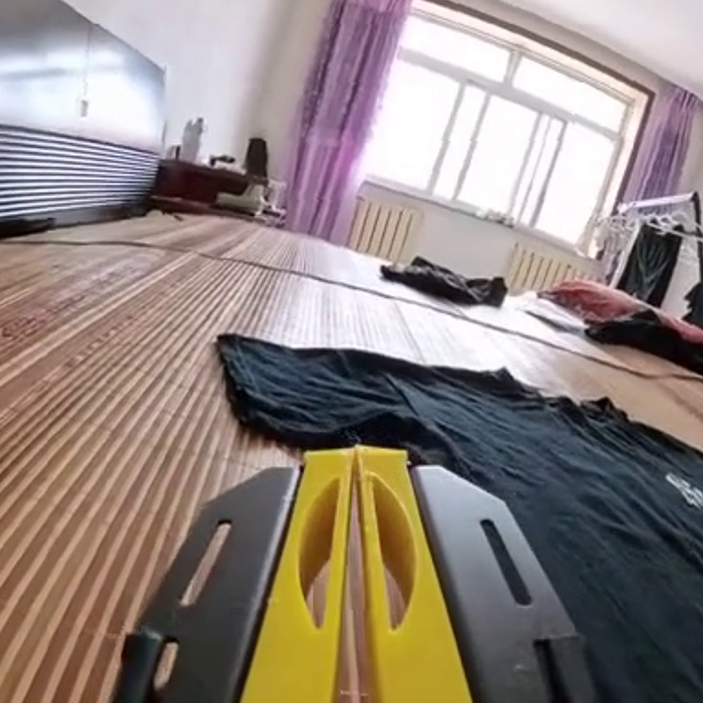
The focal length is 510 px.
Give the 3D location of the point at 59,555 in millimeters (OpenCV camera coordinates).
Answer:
(-169, 110, 252)

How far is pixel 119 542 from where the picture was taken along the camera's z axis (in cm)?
27.8

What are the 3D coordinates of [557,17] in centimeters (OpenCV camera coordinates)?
(184.1, -316.2, 412.9)

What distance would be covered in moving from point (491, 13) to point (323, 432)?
204.52 inches

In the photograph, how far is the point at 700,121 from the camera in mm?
4361

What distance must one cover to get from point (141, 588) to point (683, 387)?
59.87 inches

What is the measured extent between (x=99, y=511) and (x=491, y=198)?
514.9 cm

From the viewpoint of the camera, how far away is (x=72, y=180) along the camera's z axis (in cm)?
153.1

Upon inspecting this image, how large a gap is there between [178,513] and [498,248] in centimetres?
508.0

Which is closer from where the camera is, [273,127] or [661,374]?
[661,374]

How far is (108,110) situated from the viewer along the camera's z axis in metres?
1.70

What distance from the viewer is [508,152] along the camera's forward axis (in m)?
4.81

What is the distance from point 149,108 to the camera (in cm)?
206.7

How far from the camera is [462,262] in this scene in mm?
5011

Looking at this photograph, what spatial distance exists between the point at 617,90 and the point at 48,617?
583.1 centimetres

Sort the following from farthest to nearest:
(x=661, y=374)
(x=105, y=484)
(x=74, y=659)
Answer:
1. (x=661, y=374)
2. (x=105, y=484)
3. (x=74, y=659)

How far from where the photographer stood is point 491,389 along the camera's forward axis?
0.77 m

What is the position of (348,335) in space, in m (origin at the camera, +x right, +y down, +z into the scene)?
(-0.005, -0.027, 0.854)

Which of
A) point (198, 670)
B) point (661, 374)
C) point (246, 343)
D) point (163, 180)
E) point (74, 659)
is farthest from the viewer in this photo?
point (163, 180)

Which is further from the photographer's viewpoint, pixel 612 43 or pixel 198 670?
pixel 612 43

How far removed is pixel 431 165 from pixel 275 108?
1.53 m

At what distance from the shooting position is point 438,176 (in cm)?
488.0

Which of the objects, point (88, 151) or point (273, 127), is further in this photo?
point (273, 127)
